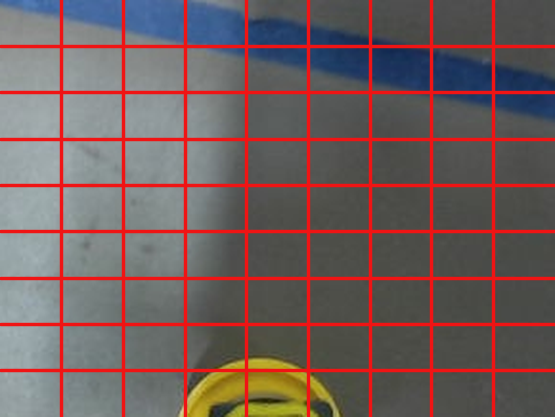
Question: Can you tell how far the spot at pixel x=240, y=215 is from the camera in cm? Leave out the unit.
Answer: 21.5

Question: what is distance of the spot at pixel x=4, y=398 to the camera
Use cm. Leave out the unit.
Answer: 21.5

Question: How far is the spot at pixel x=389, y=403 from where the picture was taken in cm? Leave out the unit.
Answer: 22.4

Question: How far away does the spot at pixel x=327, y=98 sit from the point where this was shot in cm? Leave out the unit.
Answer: 21.4

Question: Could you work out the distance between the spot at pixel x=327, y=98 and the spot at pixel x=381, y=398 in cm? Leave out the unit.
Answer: 7.6

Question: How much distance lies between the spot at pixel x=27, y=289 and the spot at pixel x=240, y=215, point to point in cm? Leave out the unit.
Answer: 5.5

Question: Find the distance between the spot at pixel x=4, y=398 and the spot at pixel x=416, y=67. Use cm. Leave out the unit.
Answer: 12.9

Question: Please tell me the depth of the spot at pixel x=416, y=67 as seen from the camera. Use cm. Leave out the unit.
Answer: 21.6

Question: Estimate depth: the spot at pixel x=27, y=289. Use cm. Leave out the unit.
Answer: 21.3

